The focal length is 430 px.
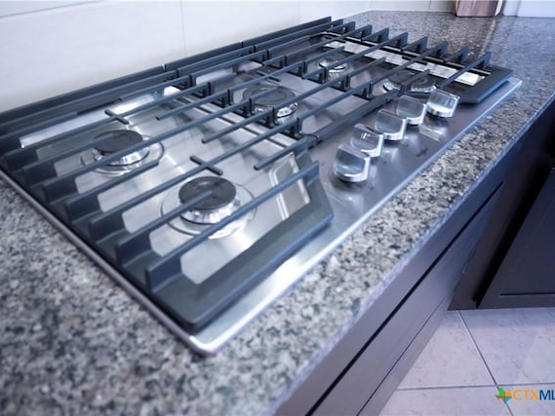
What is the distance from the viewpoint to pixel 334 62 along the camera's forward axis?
0.87m

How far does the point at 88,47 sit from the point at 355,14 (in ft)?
2.74

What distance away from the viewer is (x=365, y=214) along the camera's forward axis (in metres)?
0.53

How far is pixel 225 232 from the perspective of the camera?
0.51 metres

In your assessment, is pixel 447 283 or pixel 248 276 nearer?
pixel 248 276

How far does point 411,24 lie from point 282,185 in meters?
0.98

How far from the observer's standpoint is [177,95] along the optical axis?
68 cm

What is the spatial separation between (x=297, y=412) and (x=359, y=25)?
1.05 metres

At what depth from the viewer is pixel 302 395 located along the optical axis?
1.66 feet

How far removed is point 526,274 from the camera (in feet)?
4.14

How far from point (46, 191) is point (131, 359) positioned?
0.79ft

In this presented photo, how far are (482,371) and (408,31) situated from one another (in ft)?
3.51

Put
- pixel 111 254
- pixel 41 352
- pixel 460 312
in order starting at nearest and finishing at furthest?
pixel 41 352, pixel 111 254, pixel 460 312

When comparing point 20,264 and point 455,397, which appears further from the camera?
point 455,397

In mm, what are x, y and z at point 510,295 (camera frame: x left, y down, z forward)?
(-717, 270, 1331)

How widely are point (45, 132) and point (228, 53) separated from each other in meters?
0.39

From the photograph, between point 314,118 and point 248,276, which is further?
point 314,118

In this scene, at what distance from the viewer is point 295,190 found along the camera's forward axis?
0.56m

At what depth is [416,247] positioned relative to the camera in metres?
0.51

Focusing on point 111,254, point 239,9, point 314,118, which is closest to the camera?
point 111,254

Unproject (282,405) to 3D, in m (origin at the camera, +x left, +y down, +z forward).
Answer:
(-0.01, 0.22, 0.47)

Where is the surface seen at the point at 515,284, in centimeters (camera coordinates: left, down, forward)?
(-71, 23, 130)

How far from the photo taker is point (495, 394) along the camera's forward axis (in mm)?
1320
